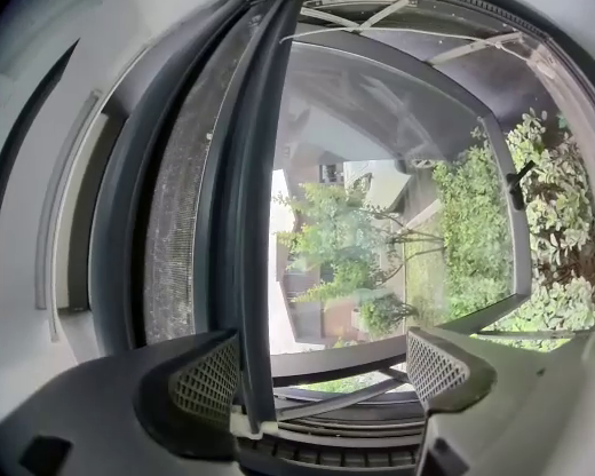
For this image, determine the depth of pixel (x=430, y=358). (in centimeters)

About 4.3 cm.

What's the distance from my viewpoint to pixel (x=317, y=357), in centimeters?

Pixel (x=317, y=357) sits about 18.8 cm away.

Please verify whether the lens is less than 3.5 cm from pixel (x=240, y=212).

no

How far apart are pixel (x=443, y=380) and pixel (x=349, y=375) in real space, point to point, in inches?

That's roughly 6.9 in.

